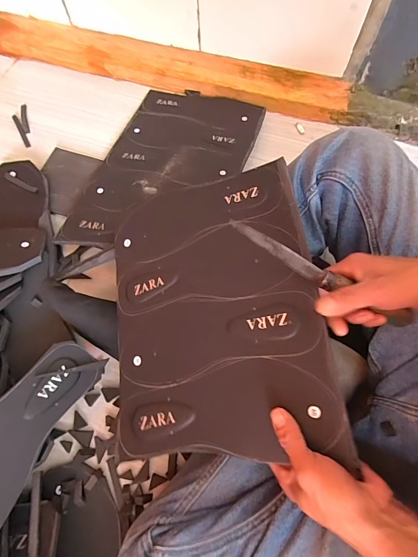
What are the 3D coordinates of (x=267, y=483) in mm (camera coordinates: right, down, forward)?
(64, 224, 352)

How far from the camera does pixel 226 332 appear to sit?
0.375 m

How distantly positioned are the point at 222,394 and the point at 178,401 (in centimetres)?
5.5

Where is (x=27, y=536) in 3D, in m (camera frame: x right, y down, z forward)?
(-0.204, 0.291, 0.365)

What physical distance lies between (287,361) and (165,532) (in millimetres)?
207

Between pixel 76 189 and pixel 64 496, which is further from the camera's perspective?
pixel 76 189

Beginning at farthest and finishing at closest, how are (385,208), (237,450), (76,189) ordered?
1. (76,189)
2. (385,208)
3. (237,450)

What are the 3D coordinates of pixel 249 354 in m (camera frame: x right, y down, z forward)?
(0.044, 0.084, 0.356)

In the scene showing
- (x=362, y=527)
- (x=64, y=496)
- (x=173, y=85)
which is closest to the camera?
(x=362, y=527)

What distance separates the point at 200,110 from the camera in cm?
68.1

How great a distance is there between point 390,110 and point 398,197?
39.4cm

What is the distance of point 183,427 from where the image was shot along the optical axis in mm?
360

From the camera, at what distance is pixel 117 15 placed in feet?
2.243

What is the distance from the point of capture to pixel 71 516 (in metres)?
0.410

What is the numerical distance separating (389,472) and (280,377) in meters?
0.146

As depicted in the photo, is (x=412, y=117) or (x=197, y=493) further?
(x=412, y=117)

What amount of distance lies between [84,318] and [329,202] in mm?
354

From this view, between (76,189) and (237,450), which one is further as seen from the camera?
(76,189)

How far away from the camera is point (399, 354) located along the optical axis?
36.7 cm

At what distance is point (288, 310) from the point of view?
0.351 m

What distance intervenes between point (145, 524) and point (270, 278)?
0.292m

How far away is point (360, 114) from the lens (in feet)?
2.149

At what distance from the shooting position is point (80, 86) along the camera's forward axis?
73.5 cm
